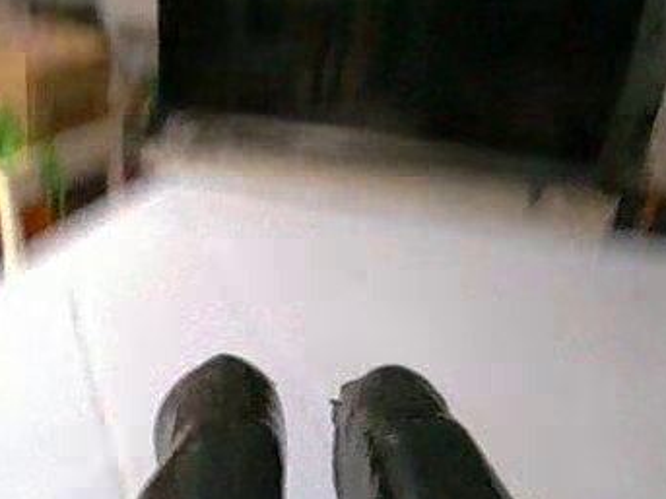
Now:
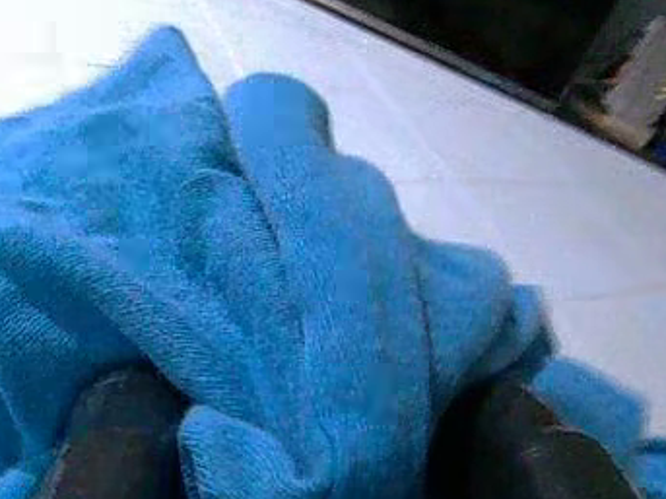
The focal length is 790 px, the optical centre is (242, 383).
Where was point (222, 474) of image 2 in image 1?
out of view
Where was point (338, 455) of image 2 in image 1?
out of view
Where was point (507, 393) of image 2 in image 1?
on the gripper
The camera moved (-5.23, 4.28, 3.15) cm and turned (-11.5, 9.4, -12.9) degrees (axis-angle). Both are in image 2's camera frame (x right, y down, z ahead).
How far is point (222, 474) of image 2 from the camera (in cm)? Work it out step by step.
In image 1: out of view, so can't triangulate
Depth by eye: about 7.4 cm
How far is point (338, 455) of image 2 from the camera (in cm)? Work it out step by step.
In image 1: out of view, so can't triangulate
Depth by eye: about 7.2 cm
